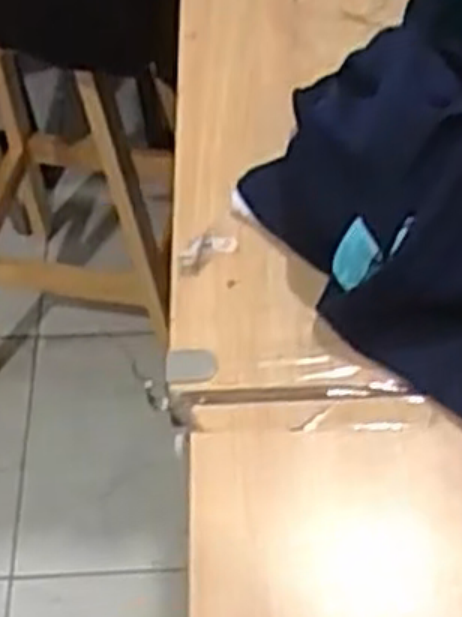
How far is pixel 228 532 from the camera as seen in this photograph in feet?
1.710

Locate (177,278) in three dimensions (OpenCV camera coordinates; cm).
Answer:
(-3.1, -1.6, 62.7)

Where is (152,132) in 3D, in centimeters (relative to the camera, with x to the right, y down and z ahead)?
(-12.7, -28.4, 180.1)

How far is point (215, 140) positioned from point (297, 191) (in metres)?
0.092

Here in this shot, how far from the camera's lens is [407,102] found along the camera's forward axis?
589 mm

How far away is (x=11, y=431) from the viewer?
5.103 feet

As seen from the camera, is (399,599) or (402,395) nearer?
(399,599)

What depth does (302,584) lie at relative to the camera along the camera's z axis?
501mm

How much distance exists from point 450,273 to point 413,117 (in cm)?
8.9

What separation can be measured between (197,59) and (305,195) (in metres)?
0.193

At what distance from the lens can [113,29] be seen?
1121 millimetres

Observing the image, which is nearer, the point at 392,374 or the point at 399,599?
the point at 399,599

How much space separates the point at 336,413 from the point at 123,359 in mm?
1143

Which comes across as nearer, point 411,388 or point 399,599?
point 399,599

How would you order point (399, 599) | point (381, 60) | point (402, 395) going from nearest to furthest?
point (399, 599) < point (402, 395) < point (381, 60)

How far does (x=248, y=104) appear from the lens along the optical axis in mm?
711

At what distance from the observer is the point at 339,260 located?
580 millimetres

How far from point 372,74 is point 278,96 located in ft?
0.319

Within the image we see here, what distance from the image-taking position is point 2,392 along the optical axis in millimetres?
1609

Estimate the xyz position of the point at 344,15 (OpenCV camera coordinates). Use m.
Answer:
(0.084, -0.209, 0.788)

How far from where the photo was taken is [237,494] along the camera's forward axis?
1.754ft

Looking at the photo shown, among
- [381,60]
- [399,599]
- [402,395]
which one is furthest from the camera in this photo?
[381,60]

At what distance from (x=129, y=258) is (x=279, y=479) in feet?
4.142
